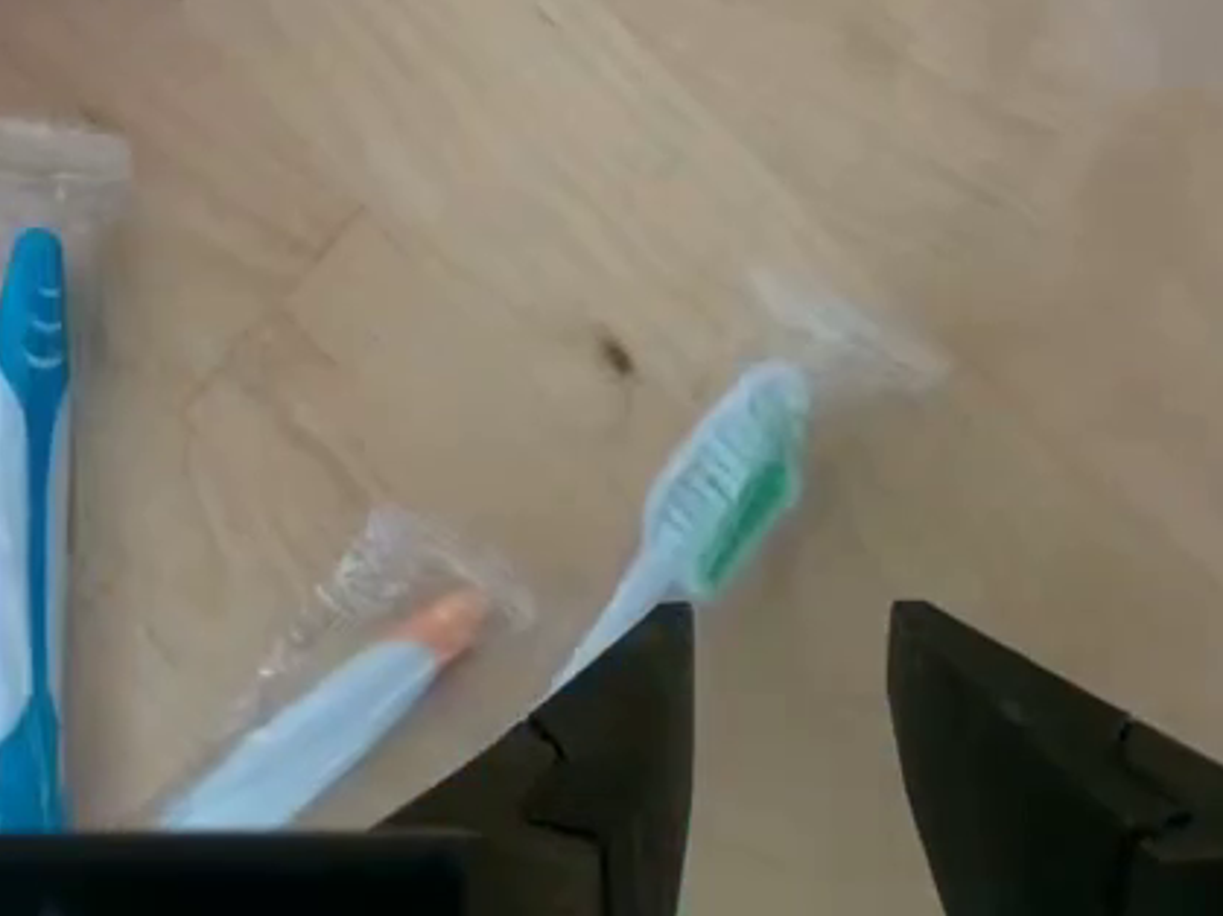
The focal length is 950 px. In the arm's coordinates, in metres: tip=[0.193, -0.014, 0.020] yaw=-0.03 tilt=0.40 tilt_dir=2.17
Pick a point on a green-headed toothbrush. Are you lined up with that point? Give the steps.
Green-headed toothbrush: pixel (707, 517)
Going straight down, the gripper lands at: (813, 600)
Offset right in the image ~ -0.014 m
Offset up in the image ~ 0.012 m
Image right, in the arm's axes = (cos(yaw), sin(yaw)) = (cos(-0.03), sin(-0.03)) = (1.000, -0.030)
Image up, in the arm's axes = (-sin(yaw), cos(yaw)) = (0.030, 1.000)
Move = offset right * image right + offset up * image up = -0.014 * (1.000, -0.030) + 0.012 * (0.030, 1.000) = (-0.014, 0.012) m
Target = tip + move = (0.193, -0.014) + (-0.014, 0.012) = (0.179, -0.002) m
Distance to move = sqrt((-0.014)**2 + 0.012**2) = 0.018 m
Lined up (within 0.02 m)? 0.018 < 0.02, so yes
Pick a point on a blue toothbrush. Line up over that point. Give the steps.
Blue toothbrush: pixel (21, 532)
Going straight down, the gripper lands at: (813, 600)
Offset right in the image ~ -0.125 m
Offset up in the image ~ 0.007 m
Image right, in the arm's axes = (cos(yaw), sin(yaw)) = (cos(-0.03), sin(-0.03)) = (1.000, -0.030)
Image up, in the arm's axes = (-sin(yaw), cos(yaw)) = (0.030, 1.000)
Move = offset right * image right + offset up * image up = -0.125 * (1.000, -0.030) + 0.007 * (0.030, 1.000) = (-0.125, 0.011) m
Target = tip + move = (0.193, -0.014) + (-0.125, 0.011) = (0.068, -0.003) m
Distance to move = sqrt((-0.125)**2 + 0.011**2) = 0.125 m
Lined up before the move (within 0.02 m)? 0.125 >= 0.02, so no
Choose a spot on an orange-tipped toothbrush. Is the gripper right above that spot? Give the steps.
Orange-tipped toothbrush: pixel (342, 710)
Going straight down, the gripper lands at: (813, 600)
Offset right in the image ~ -0.072 m
Offset up in the image ~ -0.020 m
Image right, in the arm's axes = (cos(yaw), sin(yaw)) = (cos(-0.03), sin(-0.03)) = (1.000, -0.030)
Image up, in the arm's axes = (-sin(yaw), cos(yaw)) = (0.030, 1.000)
Move = offset right * image right + offset up * image up = -0.072 * (1.000, -0.030) + (-0.020) * (0.030, 1.000) = (-0.073, -0.018) m
Target = tip + move = (0.193, -0.014) + (-0.073, -0.018) = (0.120, -0.032) m
Distance to move = sqrt((-0.073)**2 + (-0.018)**2) = 0.075 m
Lined up (within 0.02 m)? 0.075 >= 0.02, so no
